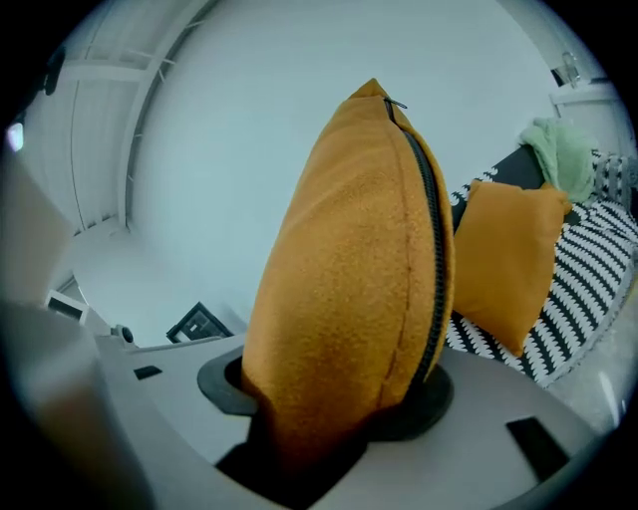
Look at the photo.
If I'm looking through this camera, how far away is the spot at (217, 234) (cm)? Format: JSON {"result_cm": 93.7}
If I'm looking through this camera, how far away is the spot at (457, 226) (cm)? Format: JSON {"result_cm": 50.2}
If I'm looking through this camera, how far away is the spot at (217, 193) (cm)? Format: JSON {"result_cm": 79.6}
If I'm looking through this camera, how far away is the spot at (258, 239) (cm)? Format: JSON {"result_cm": 87.8}
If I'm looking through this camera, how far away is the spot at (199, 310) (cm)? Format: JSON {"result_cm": 88.2}
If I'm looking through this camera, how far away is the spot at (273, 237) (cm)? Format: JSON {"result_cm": 84.8}
